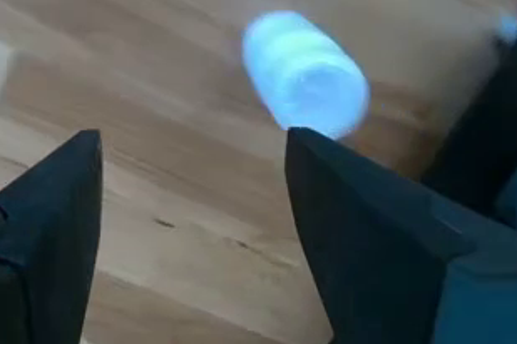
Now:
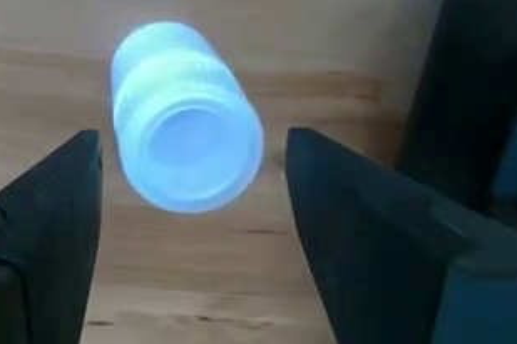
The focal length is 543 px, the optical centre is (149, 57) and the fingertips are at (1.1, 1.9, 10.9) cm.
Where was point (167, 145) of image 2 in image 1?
[304, 90]
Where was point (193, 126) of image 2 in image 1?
[324, 82]
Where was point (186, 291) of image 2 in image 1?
[238, 219]
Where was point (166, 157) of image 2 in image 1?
[303, 97]
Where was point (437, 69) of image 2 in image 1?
[481, 106]
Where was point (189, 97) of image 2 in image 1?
[326, 63]
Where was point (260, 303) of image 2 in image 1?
[287, 245]
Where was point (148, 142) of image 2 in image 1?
[291, 86]
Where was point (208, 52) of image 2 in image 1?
[324, 42]
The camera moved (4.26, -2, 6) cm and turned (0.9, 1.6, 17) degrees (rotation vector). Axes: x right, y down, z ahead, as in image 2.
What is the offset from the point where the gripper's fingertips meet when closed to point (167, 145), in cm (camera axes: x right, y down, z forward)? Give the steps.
Match in image 1: (304, 90)
Lens distortion: small
With the camera's turn undone = (304, 90) rotated by (-0.9, -1.6, -17) degrees = (292, 54)
Parallax in x = 292 - 167 = 125 px
Pixels from centre = 292 - 149 = 143 px
Depth = (focal length × move right - pixels from centre × move ahead) / parallax = (543 × 4.26 - 143 × 6) / 125 = (2313.18 - 858) / 125 = 1455.18 / 125 = 11.6 cm
Right of the camera = (x - centre x) × depth / focal length = (167 - 149) × 11.6 / 543 = 0.4 cm
Down from the camera = (y - centre y) × depth / focal length = (145 - 57) × 11.6 / 543 = 1.9 cm
From the fingertips = (right, down, depth) - fingertips = (0.4, 1.9, 11.6) - (1.1, 1.9, 10.9) = (-0.7, 0.0, 0.7) cm
Would closing now pinch that exact spot? maybe
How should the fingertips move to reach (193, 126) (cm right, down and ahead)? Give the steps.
Match in image 1: (324, 82)
Lens distortion: small
With the camera's turn undone = (324, 82) rotated by (-0.9, -1.6, -17) degrees = (309, 41)
Parallax in x = 309 - 193 = 116 px
Pixels from centre = 309 - 149 = 160 px
Depth = (focal length × move right - pixels from centre × move ahead) / parallax = (543 × 4.26 - 160 × 6) / 116 = (2313.18 - 960) / 116 = 1353.18 / 116 = 11.7 cm
Right of the camera = (x - centre x) × depth / focal length = (193 - 149) × 11.7 / 543 = 0.9 cm
Down from the camera = (y - centre y) × depth / focal length = (126 - 57) × 11.7 / 543 = 1.5 cm
From the fingertips = (right, down, depth) - fingertips = (0.9, 1.5, 11.7) - (1.1, 1.9, 10.9) = (-0.2, -0.4, 0.8) cm
Would closing now pinch that exact spot? maybe
